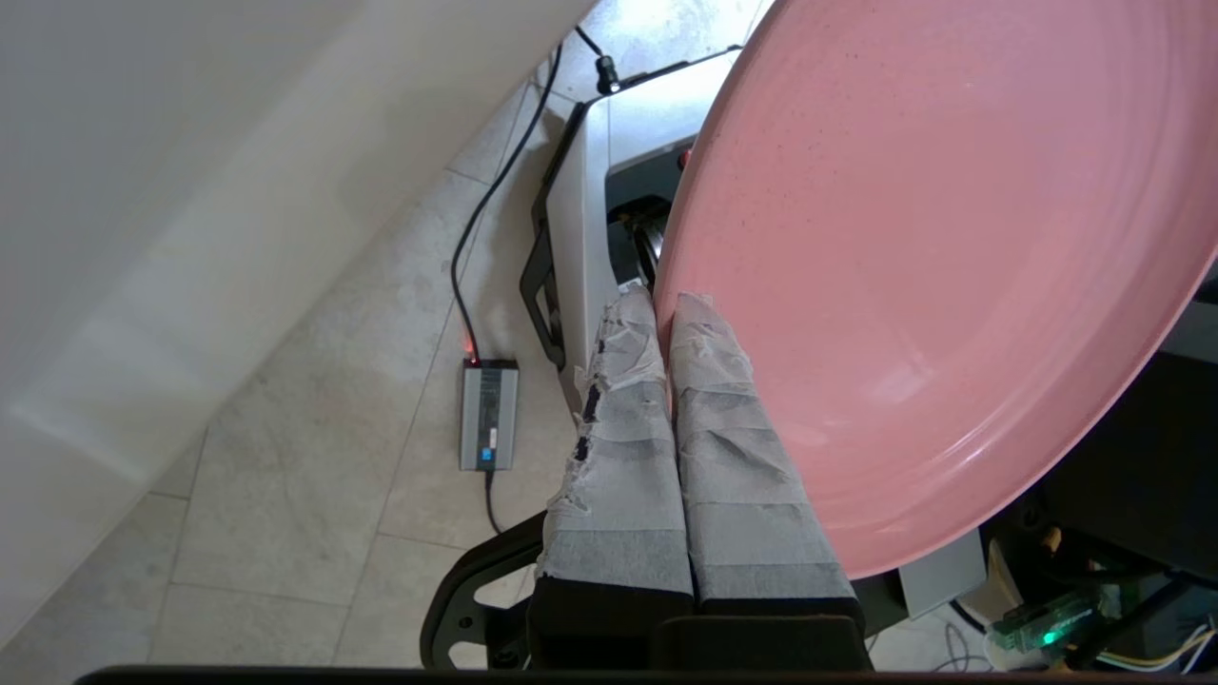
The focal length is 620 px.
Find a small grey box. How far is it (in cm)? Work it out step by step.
Position in the image: (492, 377)
Edges: (462, 414), (515, 416)
Span in pixels = √((515 − 462)² + (416 − 414)²) = 53 px
True span ≈ 9.8 cm
Depth = focal length × true span ÷ span in pixels = 620 × 9.8 ÷ 53 = 114.6 cm
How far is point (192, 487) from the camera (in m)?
1.098
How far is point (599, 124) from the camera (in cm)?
85.6
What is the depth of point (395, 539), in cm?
123.6
